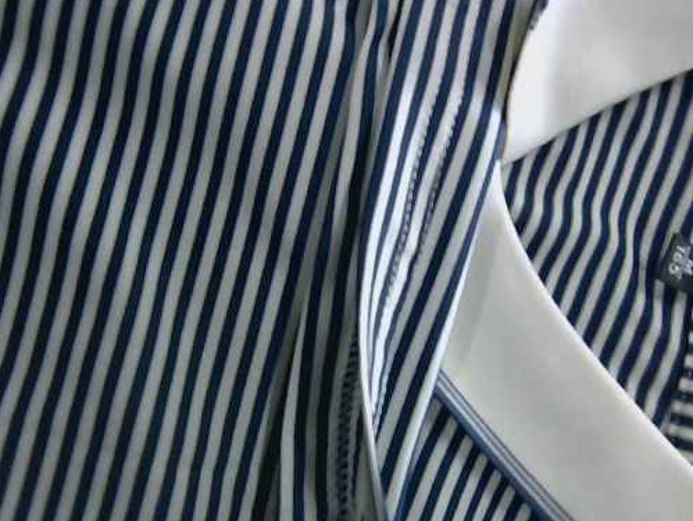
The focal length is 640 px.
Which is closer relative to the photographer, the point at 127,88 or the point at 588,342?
the point at 127,88

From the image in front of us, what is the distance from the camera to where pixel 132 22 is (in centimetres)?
15.7

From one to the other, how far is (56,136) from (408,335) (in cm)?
9.9

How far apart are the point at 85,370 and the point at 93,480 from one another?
26mm

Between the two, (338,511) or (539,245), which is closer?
(338,511)

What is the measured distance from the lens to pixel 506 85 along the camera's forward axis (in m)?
0.17

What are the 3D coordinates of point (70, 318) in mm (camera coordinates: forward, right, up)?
(150, -66, -14)

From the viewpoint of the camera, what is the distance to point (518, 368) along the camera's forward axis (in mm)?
175

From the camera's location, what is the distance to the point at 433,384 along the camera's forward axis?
165 millimetres

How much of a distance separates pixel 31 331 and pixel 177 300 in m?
0.03

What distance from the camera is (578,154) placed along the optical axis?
190 mm

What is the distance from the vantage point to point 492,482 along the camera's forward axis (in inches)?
6.88

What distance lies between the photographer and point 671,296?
0.19 meters

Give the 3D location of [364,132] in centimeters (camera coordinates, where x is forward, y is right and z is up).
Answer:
(16.5, 0.5, 3.3)

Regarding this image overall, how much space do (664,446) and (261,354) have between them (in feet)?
0.37

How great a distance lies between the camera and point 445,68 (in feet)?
0.56

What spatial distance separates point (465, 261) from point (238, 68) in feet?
0.25

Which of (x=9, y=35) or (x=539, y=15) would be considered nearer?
(x=9, y=35)

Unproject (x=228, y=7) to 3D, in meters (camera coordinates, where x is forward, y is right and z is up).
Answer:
(0.162, -0.030, 0.064)

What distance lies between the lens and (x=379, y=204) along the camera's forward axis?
0.534 ft
